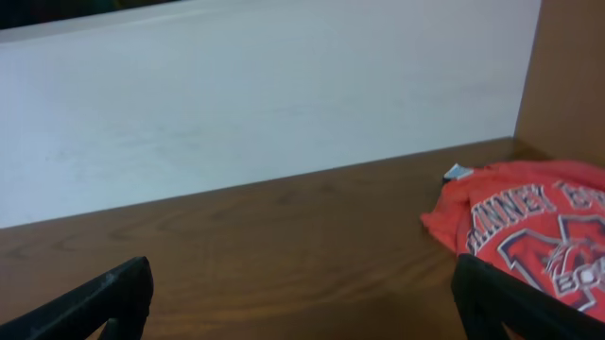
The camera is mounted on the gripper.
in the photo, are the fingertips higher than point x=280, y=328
Yep.
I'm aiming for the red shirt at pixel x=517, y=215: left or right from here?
The answer is right.
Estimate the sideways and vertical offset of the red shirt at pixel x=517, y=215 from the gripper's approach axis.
Go 287mm to the right and 154mm down.
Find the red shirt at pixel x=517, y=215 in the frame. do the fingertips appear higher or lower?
The fingertips are lower in the frame.
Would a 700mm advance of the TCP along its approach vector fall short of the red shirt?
nope
